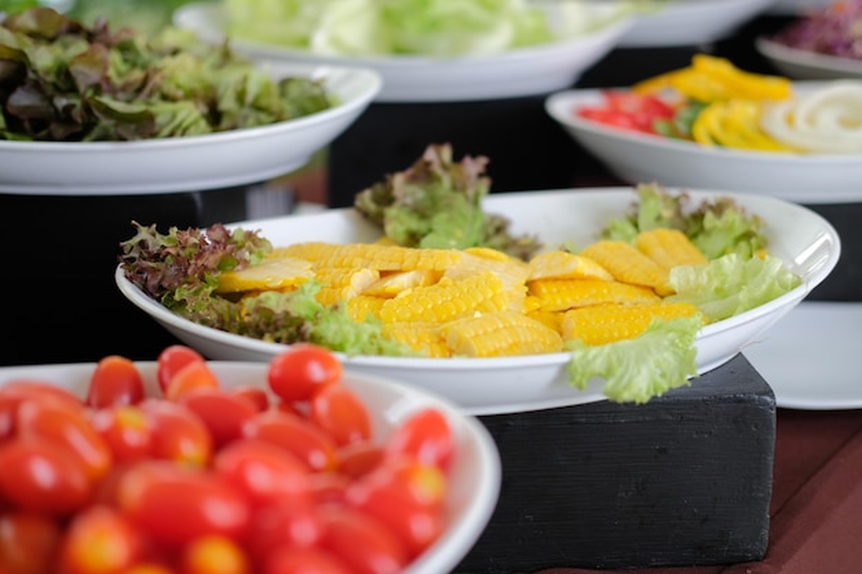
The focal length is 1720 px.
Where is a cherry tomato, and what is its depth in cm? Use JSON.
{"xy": [181, 503], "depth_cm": 57.3}
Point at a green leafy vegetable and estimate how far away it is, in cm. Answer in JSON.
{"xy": [441, 207], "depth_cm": 97.2}
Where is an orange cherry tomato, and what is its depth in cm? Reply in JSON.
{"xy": [66, 434], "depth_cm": 59.9}
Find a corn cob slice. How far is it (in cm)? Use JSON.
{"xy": [618, 320], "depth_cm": 81.7}
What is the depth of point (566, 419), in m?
0.757
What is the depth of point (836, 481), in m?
0.854
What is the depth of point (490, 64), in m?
1.198
